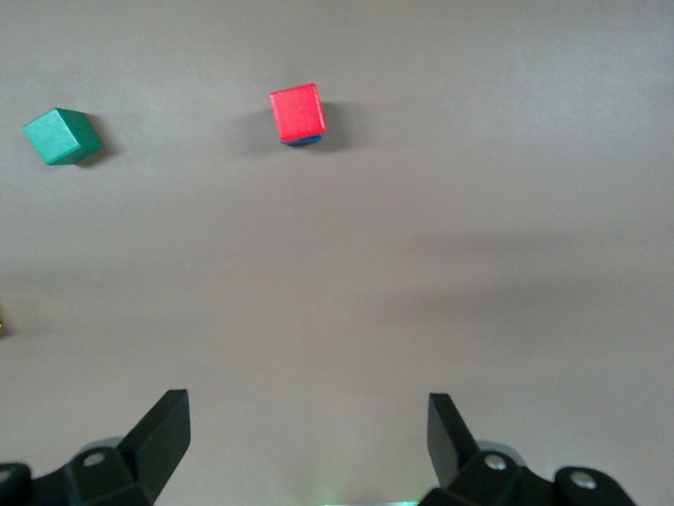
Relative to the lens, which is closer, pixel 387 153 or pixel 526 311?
pixel 387 153

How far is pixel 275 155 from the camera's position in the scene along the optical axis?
0.527 metres

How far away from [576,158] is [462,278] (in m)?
0.217

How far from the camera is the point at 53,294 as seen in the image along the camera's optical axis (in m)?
0.565

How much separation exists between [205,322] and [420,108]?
41.2 cm

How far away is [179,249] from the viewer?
0.553 m

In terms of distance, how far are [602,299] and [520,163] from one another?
0.776 feet

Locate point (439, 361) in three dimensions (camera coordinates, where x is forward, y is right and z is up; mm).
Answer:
(600, 147, -157)

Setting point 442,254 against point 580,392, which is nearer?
point 442,254

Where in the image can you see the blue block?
(305,141)

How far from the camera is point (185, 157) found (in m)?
0.525

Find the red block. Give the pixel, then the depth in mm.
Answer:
(296, 112), 428 mm

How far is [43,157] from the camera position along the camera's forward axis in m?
0.473

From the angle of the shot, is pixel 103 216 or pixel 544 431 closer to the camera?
pixel 103 216

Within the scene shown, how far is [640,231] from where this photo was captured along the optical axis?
1.835 feet

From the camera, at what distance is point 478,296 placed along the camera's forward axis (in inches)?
22.73

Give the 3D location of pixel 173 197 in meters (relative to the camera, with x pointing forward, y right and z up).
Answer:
(0.537, -0.220, 0.075)

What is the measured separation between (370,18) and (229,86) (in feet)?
0.630

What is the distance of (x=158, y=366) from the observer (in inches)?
23.36
